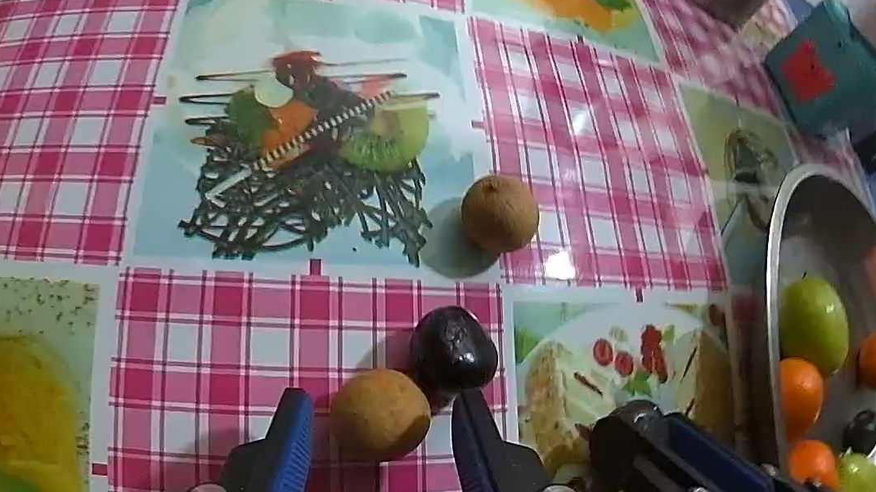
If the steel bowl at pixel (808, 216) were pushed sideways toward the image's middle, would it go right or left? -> Left.
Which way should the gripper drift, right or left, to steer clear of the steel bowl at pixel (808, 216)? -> Left.
